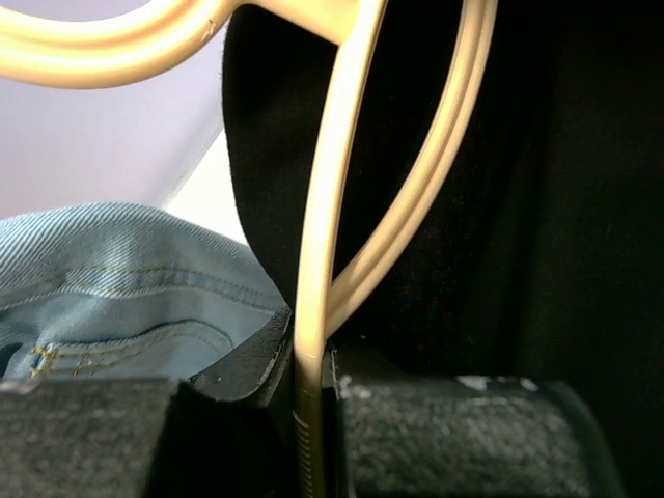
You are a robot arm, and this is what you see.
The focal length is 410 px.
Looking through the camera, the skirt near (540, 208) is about 13.3 centimetres away.
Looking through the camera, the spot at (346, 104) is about 8.9 centimetres away.
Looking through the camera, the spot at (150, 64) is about 7.5 centimetres away.
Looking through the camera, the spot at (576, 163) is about 13.0 centimetres away.
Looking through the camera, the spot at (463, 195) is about 12.8 centimetres away.
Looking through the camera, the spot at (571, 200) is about 13.0 centimetres away.
